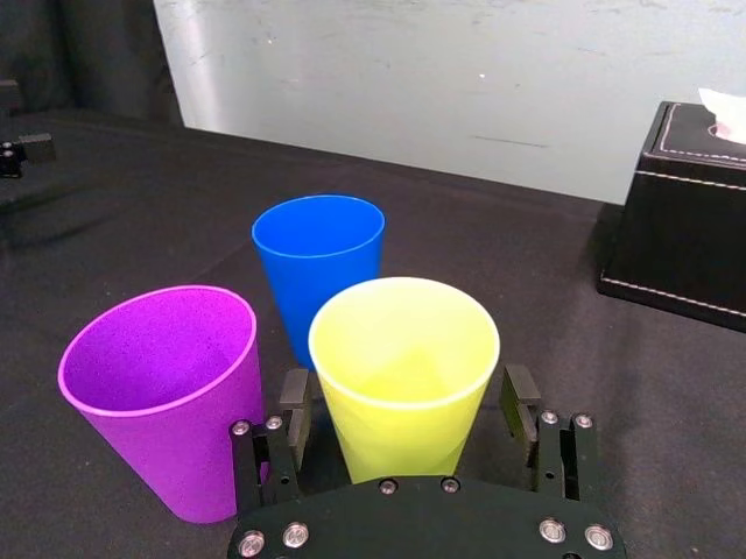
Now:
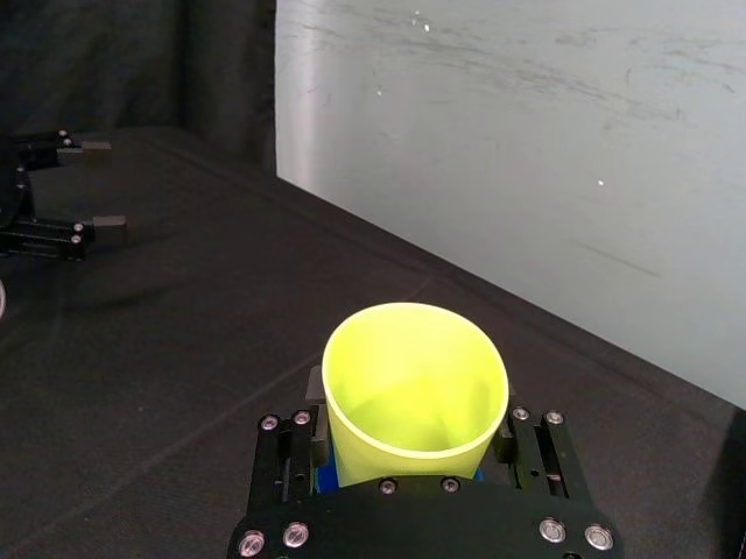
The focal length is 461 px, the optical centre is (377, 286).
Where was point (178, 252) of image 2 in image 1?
[109, 193]
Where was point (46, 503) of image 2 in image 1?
[44, 362]
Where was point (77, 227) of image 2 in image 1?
[6, 145]
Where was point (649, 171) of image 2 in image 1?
[518, 54]
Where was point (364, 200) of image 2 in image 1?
hidden
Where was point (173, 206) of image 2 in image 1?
[92, 164]
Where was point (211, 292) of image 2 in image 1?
[149, 213]
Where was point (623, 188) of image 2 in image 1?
[500, 75]
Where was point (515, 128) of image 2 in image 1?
[399, 44]
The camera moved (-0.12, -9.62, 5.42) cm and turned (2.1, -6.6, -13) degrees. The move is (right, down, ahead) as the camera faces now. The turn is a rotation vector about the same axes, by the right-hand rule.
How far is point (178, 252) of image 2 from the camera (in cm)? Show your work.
Same point in image 1: (109, 193)
Lens distortion: small
Corrected for the turn = (109, 193) rotated by (-2.1, 6.6, 13) degrees = (201, 166)
Disparity in y = 166 - 252 = -86 px
Pixels from centre = 166 - 286 = -120 px
Depth = (focal length × move down - pixels from centre × move ahead) / disparity = (461 × (-9.62) - (-120) × 5.42) / (-86) = (-4434.82 - (-650.4)) / (-86) = -3784.42 / (-86) = 44.0 cm
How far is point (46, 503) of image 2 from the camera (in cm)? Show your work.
Same point in image 1: (44, 362)
Lens distortion: small
Corrected for the turn = (44, 362) rotated by (-2.1, 6.6, 13) degrees = (108, 307)
Disparity in y = 307 - 503 = -196 px
Pixels from centre = 307 - 286 = 21 px
Depth = (focal length × move down - pixels from centre × move ahead) / disparity = (461 × (-9.62) - 21 × 5.42) / (-196) = (-4434.82 - 113.82) / (-196) = -4548.64 / (-196) = 23.2 cm
